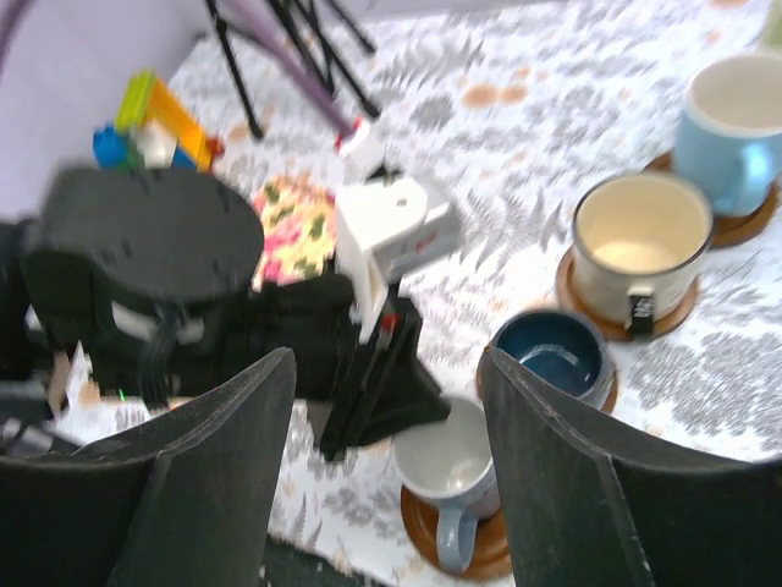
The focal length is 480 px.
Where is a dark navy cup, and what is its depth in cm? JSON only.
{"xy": [555, 343], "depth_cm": 37.3}
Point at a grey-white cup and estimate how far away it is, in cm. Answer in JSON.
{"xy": [444, 461], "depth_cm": 32.0}
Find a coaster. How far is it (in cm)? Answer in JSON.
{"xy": [731, 231], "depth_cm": 39.3}
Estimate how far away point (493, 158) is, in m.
0.526
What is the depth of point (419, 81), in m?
0.629
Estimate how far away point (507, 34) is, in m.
0.620
